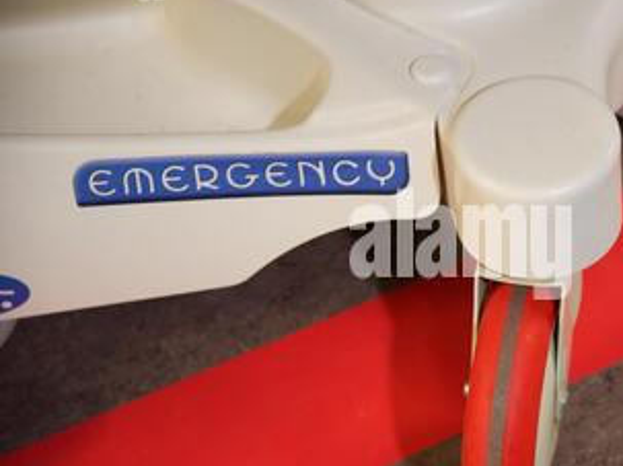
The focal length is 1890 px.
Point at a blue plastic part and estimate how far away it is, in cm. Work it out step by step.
Position in the image: (239, 175)
Edges: (75, 183), (408, 171)
Size in the image = sqrt((408 - 75)^2 + (183 - 171)^2) = 333 px
Physical size ≈ 22.1 cm
Depth = focal length * physical size / size in the image = 1890 * 22.1 / 333 = 125.4 cm
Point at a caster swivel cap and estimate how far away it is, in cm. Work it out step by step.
Position in the image: (533, 177)
Edges: (519, 79), (550, 278)
Size in the image = sqrt((550 - 519)^2 + (278 - 79)^2) = 201 px
Physical size ≈ 12.9 cm
Depth = focal length * physical size / size in the image = 1890 * 12.9 / 201 = 121.3 cm
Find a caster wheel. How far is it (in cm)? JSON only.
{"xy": [510, 411], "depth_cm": 128.1}
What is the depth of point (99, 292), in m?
1.311
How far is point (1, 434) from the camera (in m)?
1.489
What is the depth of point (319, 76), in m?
1.287
